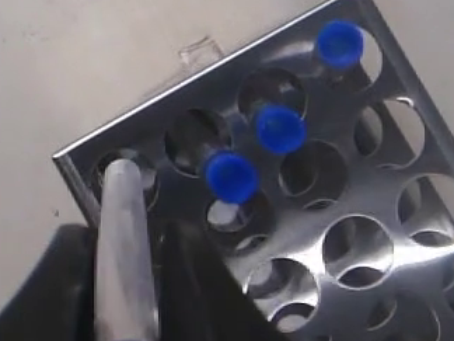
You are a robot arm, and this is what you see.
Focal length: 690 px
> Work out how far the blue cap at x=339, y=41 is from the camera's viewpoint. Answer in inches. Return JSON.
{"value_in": 7.0}
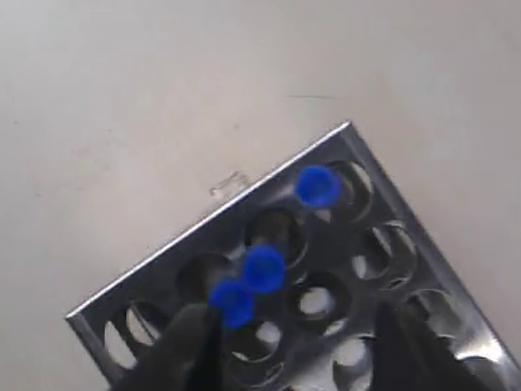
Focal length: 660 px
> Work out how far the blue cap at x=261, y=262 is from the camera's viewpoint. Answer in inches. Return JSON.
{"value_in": 7.0}
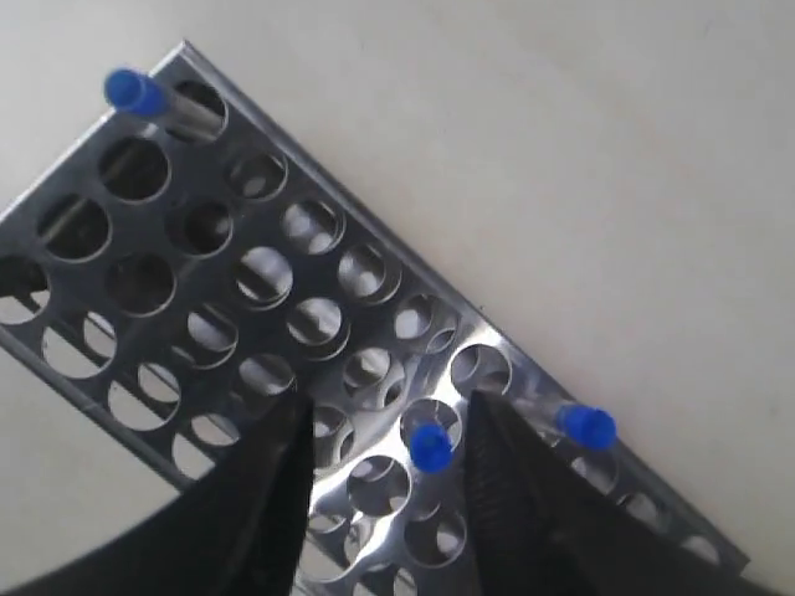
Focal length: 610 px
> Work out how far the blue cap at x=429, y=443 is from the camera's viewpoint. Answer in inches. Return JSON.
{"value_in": 7.1}
